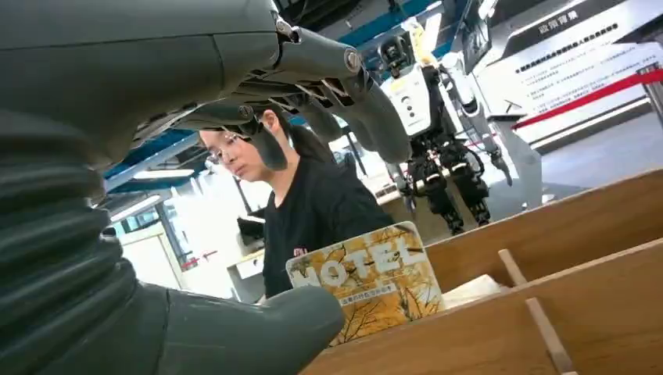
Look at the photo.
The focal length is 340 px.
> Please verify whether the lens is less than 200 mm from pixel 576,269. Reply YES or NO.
YES
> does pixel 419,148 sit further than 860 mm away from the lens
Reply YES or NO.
YES
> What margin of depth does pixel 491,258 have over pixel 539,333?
30 mm
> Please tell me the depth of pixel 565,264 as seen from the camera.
132 mm
